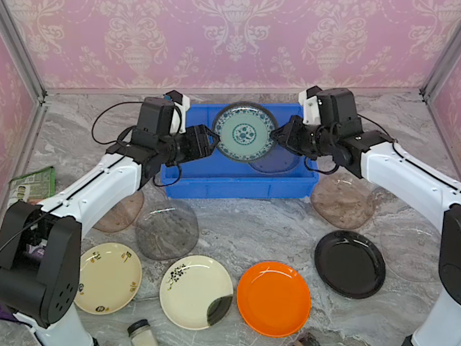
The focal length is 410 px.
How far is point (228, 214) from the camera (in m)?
0.98
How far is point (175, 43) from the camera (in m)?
1.14
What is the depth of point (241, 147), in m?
0.92
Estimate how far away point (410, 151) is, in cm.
109.8
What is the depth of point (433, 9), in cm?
105.5
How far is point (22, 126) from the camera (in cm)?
120.0
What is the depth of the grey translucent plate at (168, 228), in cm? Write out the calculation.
Actual size ≈ 14.8 cm
Edges: (136, 228), (199, 228)
Apparent size = 199 - 136 = 63 px
Depth = focal length × actual size / apparent size = 410 × 14.8 / 63 = 96.3 cm
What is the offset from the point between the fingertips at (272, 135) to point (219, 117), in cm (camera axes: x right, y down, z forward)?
-12.0, -4.0, 2.0
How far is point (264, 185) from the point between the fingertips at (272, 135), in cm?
13.4
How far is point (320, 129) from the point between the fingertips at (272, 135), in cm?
14.9
